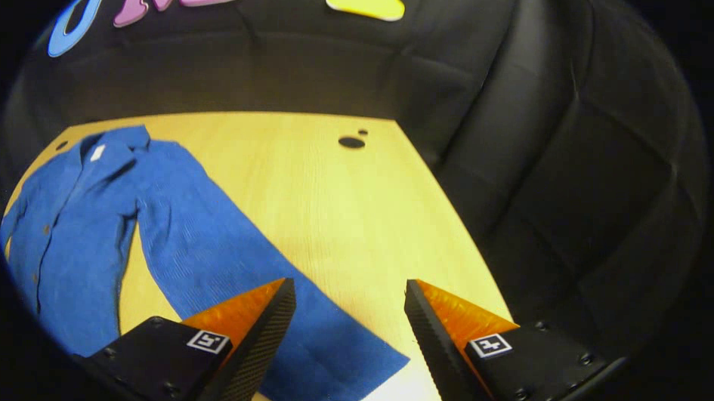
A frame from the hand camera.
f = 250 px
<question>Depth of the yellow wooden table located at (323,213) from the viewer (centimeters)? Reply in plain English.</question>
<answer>31.1 centimeters or so.</answer>
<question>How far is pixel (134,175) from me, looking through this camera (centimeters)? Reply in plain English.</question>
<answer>Estimated at 26.7 centimeters.</answer>
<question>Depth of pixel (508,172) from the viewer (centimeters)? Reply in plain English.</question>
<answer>52.2 centimeters, roughly.</answer>
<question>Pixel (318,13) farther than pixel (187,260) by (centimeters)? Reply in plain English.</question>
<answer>Something like 12.5 centimeters.</answer>
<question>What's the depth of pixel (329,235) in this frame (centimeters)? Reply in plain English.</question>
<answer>Roughly 28.6 centimeters.</answer>
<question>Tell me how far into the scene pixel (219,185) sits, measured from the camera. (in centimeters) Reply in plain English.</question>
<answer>Its depth is about 31.1 centimeters.</answer>
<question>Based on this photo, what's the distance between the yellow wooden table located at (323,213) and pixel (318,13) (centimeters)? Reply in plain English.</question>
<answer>Looks like 42.9 centimeters.</answer>
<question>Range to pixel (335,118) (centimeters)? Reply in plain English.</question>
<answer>That's 54.8 centimeters.</answer>
